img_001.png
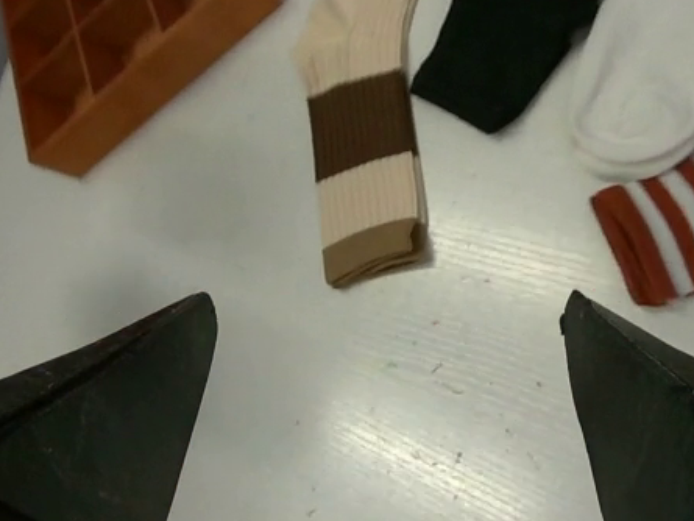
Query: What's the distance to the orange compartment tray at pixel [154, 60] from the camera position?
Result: 505 mm
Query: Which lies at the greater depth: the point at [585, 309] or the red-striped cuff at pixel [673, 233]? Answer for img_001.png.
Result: the red-striped cuff at pixel [673, 233]
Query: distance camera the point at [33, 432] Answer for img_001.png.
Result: 85 mm
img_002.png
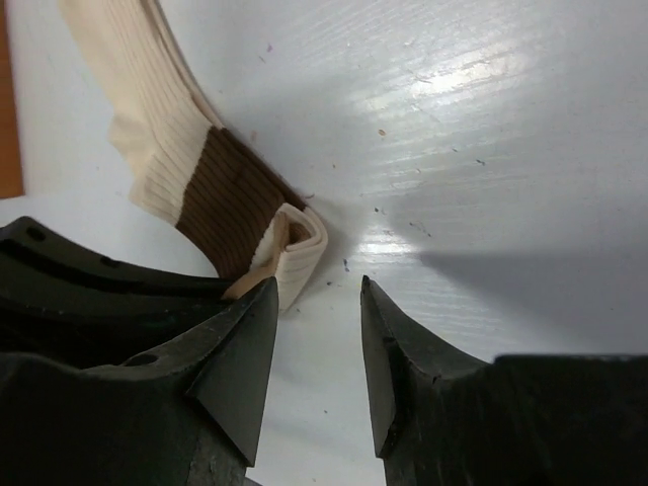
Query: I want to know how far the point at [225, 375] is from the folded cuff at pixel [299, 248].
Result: 92 mm
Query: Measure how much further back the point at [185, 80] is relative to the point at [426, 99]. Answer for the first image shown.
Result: 132 mm
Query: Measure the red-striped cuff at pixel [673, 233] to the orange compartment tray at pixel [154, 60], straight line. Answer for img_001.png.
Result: 410 mm
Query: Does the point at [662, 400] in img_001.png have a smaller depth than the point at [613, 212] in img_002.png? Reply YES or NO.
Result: YES
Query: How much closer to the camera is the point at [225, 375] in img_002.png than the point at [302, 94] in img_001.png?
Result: 385 mm
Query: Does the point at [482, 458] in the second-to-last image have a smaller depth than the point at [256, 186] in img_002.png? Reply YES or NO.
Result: NO
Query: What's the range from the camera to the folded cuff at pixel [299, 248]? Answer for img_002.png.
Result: 172 mm
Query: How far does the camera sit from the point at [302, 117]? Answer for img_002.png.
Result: 177 mm
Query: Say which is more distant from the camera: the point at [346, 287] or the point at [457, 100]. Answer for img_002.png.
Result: the point at [346, 287]
